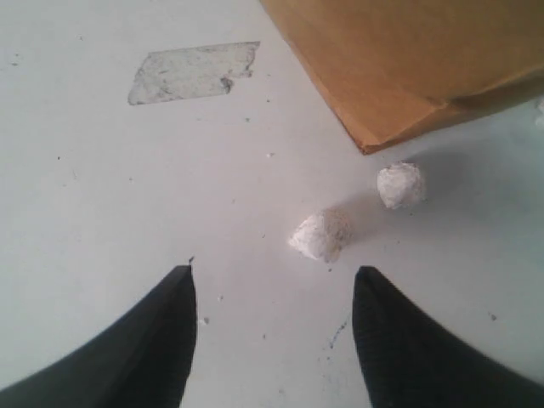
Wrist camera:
[INFO] the point at [130, 28] vs the point at [185, 285] closest: the point at [185, 285]
[INFO] the point at [130, 28]–the point at [278, 179] distance: 8.2 cm
[INFO] distance camera to the point at [84, 120]: 15.7 cm
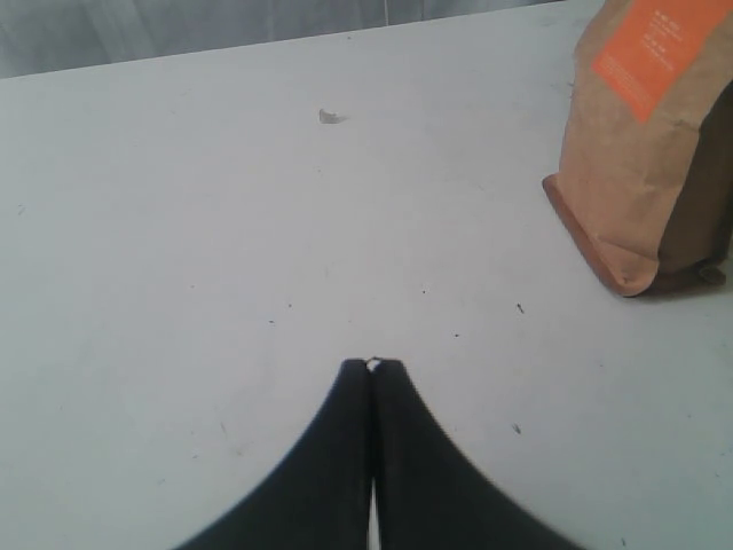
[INFO] the point at [698, 295] vs the point at [510, 147] closest: the point at [698, 295]
[INFO] the point at [510, 147]–the point at [254, 44] distance: 43.0 cm
[INFO] distance camera to the point at [254, 44]: 73.7 cm
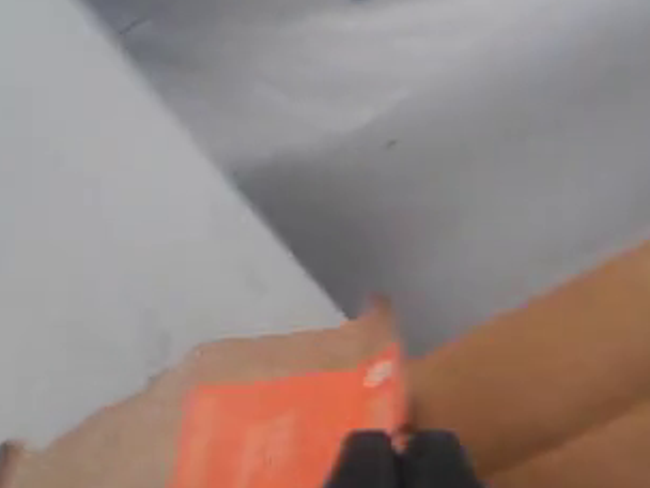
[INFO] the point at [559, 330] vs the point at [118, 157] closest: the point at [559, 330]
[INFO] the point at [103, 61]–the point at [234, 448] distance: 42.8 cm
[INFO] distance camera to the point at [584, 454]: 39.1 cm
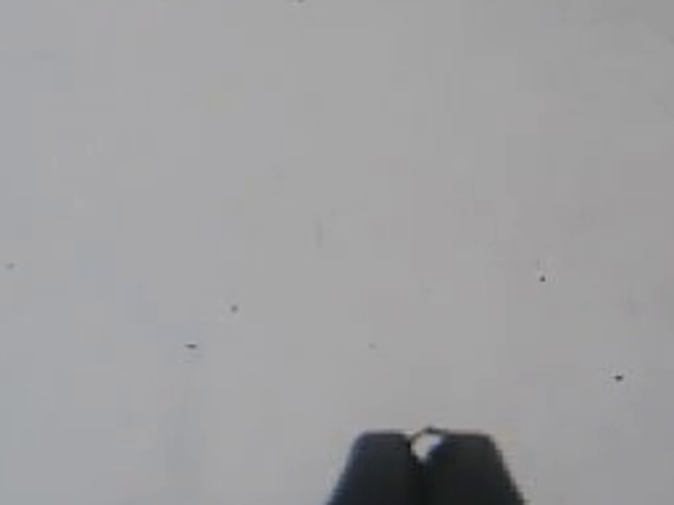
[INFO] the point at [519, 72] vs the point at [348, 401] closest: the point at [348, 401]
[INFO] the point at [11, 72]–the point at [559, 303] distance: 21.2 cm
[INFO] distance camera to the point at [559, 303]: 32.9 cm
